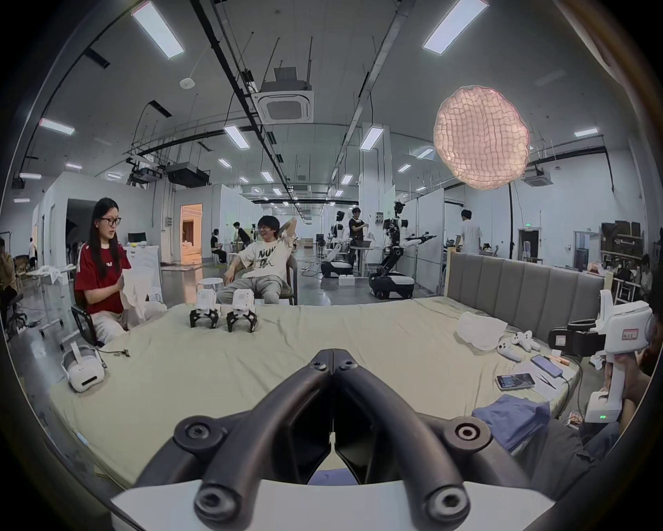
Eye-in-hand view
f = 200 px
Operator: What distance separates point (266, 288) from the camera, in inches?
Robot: Point (266, 288) sits about 54.5 inches away.
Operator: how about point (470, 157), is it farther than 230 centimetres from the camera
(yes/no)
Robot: No.
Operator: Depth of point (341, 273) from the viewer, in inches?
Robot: 169.8 inches from the camera.
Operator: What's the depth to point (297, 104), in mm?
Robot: Its depth is about 2606 millimetres.
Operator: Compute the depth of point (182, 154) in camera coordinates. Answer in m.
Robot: Looks like 5.014 metres.
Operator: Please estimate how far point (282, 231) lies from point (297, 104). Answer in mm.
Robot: That's roughly 2533 millimetres.
